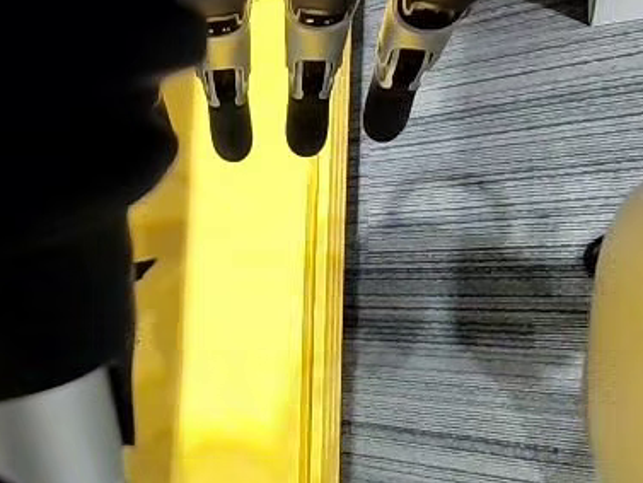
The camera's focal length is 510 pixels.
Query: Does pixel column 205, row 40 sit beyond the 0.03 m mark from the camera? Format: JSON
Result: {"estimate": true}
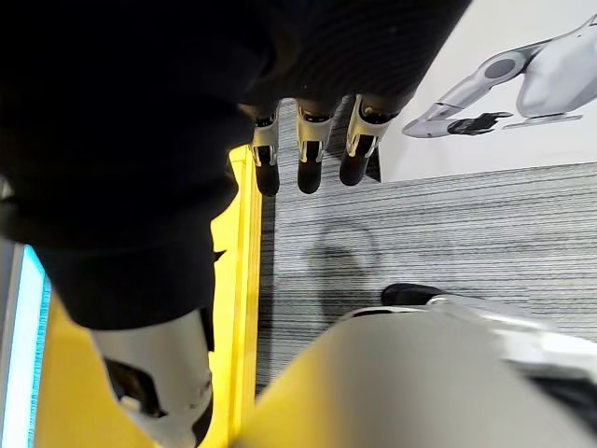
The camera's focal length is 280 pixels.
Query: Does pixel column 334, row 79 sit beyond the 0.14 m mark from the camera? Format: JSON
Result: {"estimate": false}
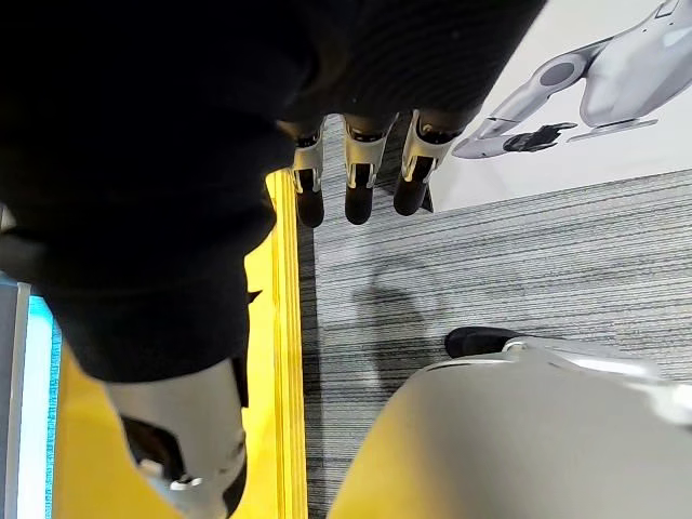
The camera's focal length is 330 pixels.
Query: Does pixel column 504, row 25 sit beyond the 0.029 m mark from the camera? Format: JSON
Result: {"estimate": true}
